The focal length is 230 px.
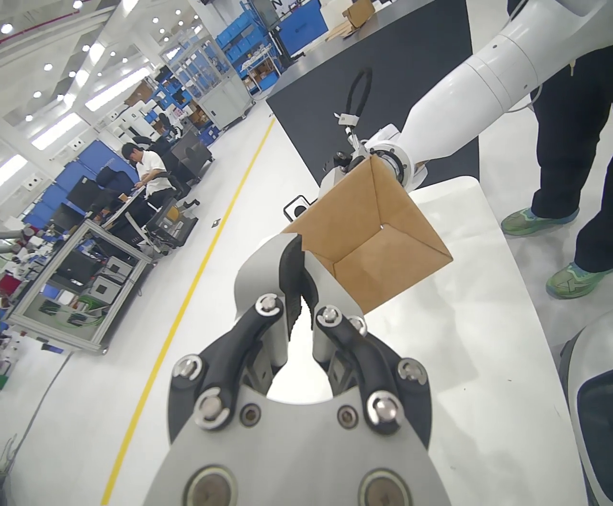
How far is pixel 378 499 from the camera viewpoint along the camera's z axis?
0.148ft

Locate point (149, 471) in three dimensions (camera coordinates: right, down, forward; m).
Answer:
(-0.874, 1.264, 1.221)

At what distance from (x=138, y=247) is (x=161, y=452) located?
2.803 m

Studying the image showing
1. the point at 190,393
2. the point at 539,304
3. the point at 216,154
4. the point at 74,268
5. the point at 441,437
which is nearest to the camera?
the point at 190,393

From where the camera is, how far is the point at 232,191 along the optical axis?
9.911 ft

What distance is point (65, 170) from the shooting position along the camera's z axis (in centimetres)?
514.9

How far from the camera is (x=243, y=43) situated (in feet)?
18.354

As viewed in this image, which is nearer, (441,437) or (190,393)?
(190,393)

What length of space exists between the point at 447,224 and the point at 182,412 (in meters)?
0.507

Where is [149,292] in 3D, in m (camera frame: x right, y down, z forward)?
(-1.722, 0.420, 2.588)

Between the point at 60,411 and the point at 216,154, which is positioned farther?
the point at 216,154

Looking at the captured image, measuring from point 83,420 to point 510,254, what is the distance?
3.094 m

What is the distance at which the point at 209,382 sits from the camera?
0.067 metres

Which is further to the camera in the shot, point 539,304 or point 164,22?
point 164,22

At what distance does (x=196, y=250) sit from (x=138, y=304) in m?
0.930

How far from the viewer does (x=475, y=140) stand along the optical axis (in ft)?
2.975

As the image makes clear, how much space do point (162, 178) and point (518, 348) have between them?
375.3 cm

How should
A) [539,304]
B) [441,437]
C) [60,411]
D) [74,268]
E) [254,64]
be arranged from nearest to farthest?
[441,437]
[539,304]
[60,411]
[74,268]
[254,64]

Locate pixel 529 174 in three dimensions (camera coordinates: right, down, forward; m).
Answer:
(1.184, -0.416, 1.087)

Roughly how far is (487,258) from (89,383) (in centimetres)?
327.2

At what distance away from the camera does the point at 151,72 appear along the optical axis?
587.8 cm

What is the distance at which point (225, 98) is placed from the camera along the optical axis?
5.208 m

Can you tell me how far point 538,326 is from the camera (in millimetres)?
281
